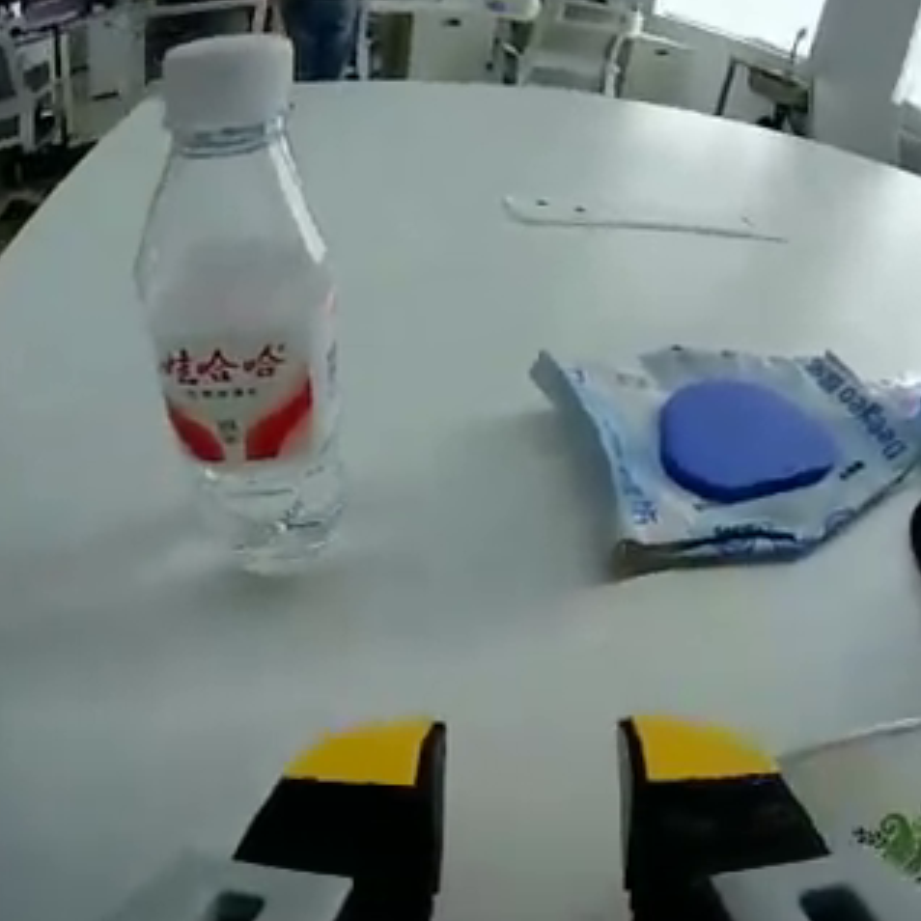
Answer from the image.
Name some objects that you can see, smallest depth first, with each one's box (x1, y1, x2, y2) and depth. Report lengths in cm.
1. clear plastic water bottle: [136, 35, 345, 571], 12.8 cm
2. blue oval object: [660, 379, 840, 504], 28.9 cm
3. white plastic strip: [504, 197, 785, 243], 48.2 cm
4. white office chair: [805, 78, 901, 165], 135.3 cm

